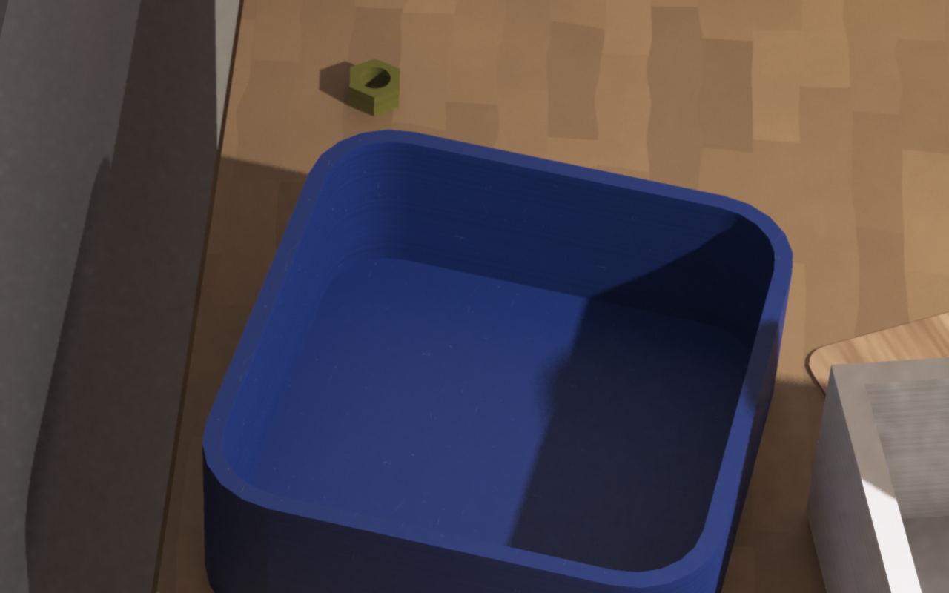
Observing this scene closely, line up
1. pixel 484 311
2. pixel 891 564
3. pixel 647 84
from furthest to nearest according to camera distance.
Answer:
1. pixel 647 84
2. pixel 484 311
3. pixel 891 564

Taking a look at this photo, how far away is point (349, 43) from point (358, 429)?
206mm

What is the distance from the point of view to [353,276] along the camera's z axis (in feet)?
4.227

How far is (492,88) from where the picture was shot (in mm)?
1366

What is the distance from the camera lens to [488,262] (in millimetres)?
1285

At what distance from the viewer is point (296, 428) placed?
4.056ft

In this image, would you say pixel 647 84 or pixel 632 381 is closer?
pixel 632 381

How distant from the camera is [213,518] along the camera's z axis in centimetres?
115.9

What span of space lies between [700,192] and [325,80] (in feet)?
0.629

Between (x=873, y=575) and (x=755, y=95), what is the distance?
298mm

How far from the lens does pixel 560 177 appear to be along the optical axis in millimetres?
1246

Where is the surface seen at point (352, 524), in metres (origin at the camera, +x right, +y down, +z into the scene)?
(-0.039, 0.073, 1.129)

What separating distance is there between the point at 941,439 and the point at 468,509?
164 mm

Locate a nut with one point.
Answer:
[375,78]

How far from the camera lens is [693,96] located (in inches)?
53.86

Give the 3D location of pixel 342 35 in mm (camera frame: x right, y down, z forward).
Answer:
(-52, -103, 1384)

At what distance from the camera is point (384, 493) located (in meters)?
1.217
